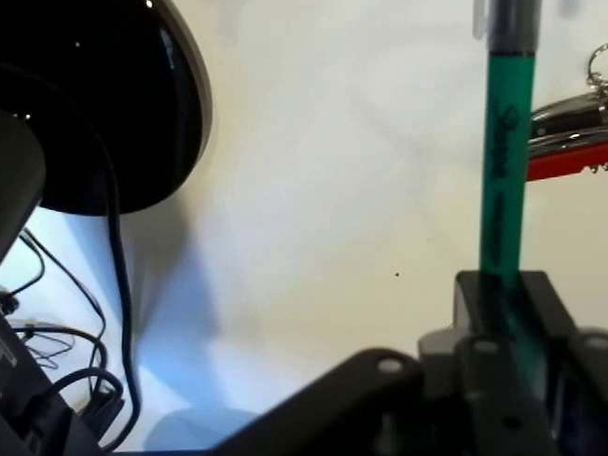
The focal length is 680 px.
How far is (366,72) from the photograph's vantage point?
1.280 feet

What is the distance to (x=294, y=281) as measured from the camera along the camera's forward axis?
1.743 feet

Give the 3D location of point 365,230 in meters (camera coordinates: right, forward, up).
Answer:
(0.044, 0.484, -0.002)

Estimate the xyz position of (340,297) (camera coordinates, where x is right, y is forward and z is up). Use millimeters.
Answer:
(30, 540, -55)

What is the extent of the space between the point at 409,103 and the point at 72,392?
442 mm

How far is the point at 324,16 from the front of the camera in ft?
1.210

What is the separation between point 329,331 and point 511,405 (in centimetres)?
48.0

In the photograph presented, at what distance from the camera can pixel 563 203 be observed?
443 mm

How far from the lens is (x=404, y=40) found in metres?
0.373

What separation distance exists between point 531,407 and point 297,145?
1.142 ft

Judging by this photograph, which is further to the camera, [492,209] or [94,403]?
[94,403]

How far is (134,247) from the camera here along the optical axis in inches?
20.54

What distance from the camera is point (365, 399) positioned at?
0.358 ft

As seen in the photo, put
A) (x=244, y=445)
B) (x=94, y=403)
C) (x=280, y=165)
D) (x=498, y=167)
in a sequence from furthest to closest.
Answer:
(x=94, y=403)
(x=280, y=165)
(x=498, y=167)
(x=244, y=445)

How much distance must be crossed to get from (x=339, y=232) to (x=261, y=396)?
24.3cm

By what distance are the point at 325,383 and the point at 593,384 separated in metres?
0.045

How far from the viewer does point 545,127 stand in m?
0.387

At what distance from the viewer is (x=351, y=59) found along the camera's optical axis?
1.264ft

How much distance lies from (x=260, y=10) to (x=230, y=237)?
183 mm

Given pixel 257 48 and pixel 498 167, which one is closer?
pixel 498 167

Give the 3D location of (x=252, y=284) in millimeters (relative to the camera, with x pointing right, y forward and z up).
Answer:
(-39, 540, -44)

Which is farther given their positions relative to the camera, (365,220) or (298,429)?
(365,220)

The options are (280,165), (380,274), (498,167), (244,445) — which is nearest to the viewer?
(244,445)
